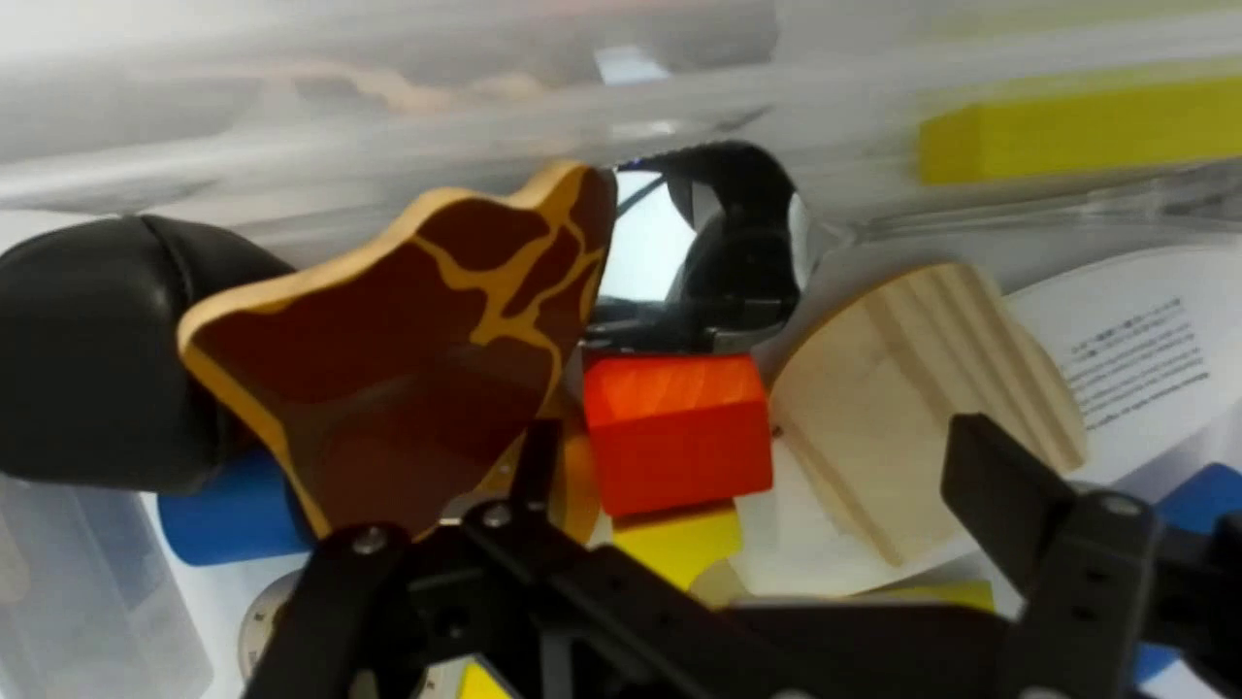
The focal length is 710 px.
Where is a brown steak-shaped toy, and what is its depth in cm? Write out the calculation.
Position in the image: (417, 379)
Edge pixels: (263, 440), (601, 275)
Size in the image = √((601 - 263)² + (440 - 275)²) = 376 px
Physical size ≈ 7.6 cm
Depth = focal length × physical size / size in the image = 710 × 7.6 / 376 = 14.4 cm
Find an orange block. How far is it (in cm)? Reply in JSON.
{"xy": [678, 448], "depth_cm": 16.6}
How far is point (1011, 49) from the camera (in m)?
0.159
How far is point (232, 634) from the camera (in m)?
0.206
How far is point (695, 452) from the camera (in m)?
0.167
